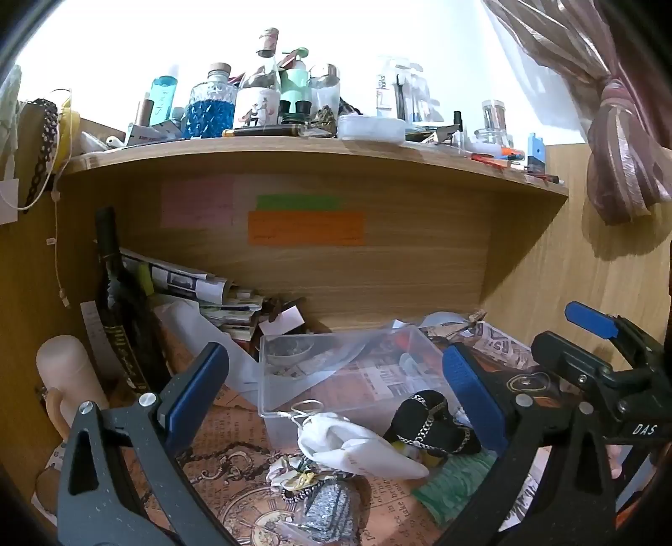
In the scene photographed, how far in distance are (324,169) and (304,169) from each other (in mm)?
32

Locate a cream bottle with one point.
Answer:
[67, 378]

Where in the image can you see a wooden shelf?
(319, 156)

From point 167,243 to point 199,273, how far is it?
0.165 metres

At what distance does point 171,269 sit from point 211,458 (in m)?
0.254

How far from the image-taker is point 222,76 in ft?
0.733

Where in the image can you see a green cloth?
(454, 479)

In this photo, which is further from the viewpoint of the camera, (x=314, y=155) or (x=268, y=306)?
(x=268, y=306)

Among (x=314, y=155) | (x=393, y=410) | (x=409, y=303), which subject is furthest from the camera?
(x=409, y=303)

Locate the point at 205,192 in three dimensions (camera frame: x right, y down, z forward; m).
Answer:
(-0.234, -0.142, 0.404)

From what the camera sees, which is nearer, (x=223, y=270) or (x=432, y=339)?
(x=223, y=270)

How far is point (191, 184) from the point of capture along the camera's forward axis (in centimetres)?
39.3

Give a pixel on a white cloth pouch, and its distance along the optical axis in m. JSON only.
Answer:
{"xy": [353, 445], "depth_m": 0.194}

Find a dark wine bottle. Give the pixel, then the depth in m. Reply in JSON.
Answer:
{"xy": [122, 311], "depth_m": 0.218}

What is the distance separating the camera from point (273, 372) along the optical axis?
1.285ft

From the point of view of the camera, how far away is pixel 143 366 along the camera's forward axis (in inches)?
9.34

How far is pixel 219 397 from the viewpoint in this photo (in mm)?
291

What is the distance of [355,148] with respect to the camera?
227mm

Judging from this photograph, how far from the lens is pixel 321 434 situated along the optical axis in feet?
0.680

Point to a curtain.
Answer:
[622,160]

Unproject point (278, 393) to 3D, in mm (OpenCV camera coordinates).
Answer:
(-87, 183, 350)

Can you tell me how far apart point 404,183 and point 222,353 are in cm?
45.8

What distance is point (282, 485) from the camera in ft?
0.527
